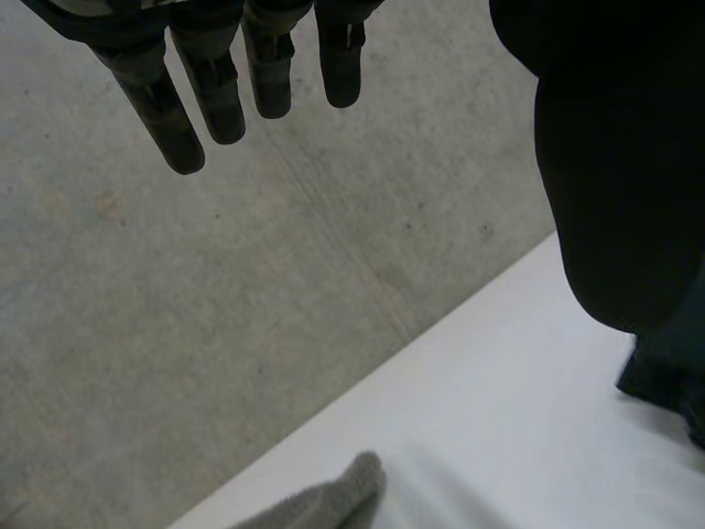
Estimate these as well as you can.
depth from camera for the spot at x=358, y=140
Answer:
Somewhere near 66.8cm.
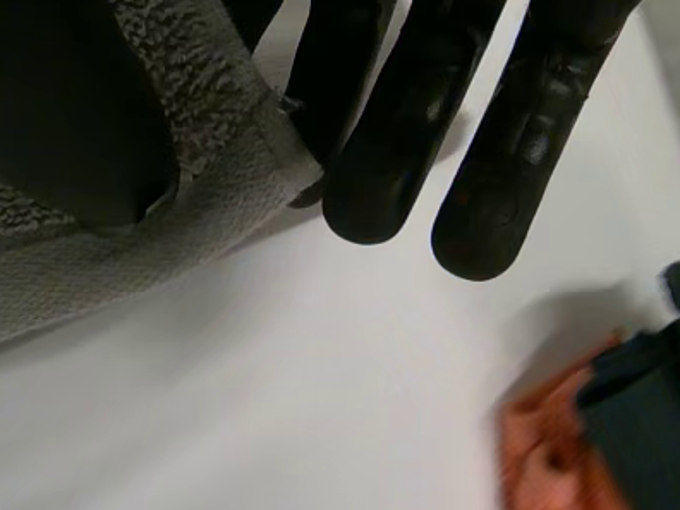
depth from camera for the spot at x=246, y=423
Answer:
Somewhere near 22.7cm.
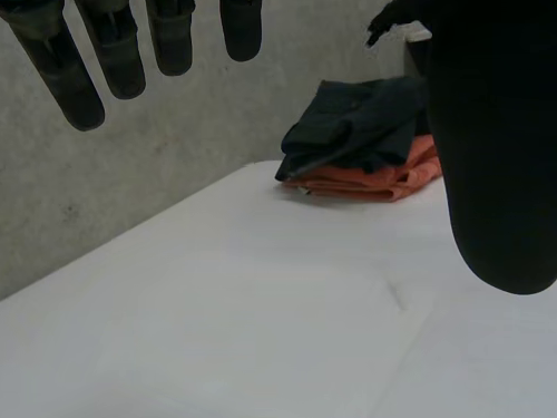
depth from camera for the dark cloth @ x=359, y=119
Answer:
Somewhere near 56.6cm.
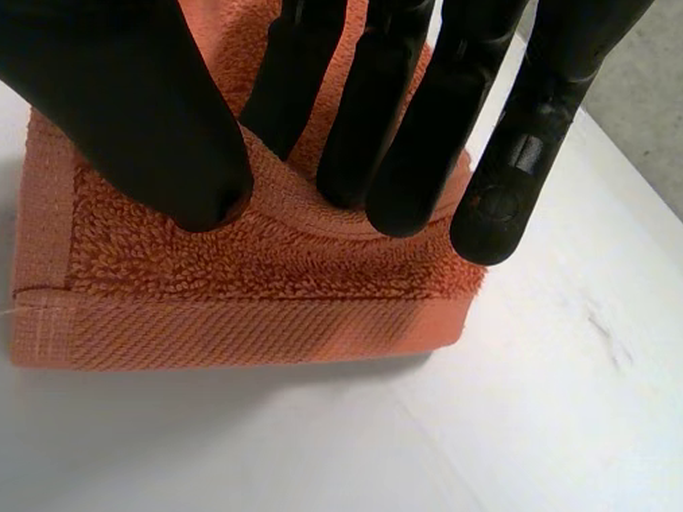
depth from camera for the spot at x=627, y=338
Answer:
Somewhere near 29.9cm.
